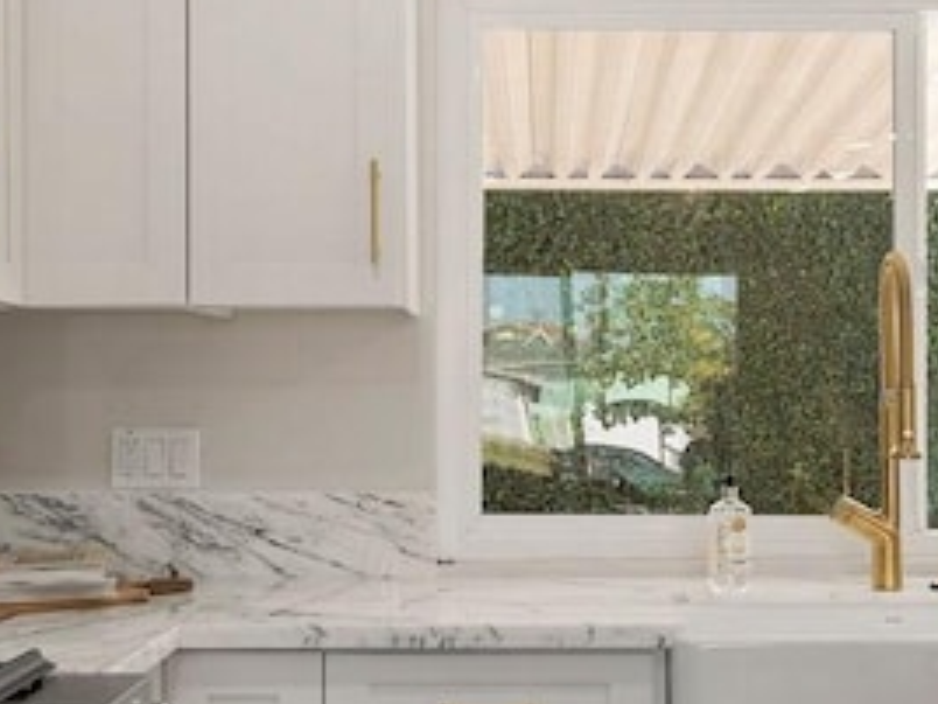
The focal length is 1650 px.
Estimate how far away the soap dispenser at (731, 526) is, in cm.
293.9
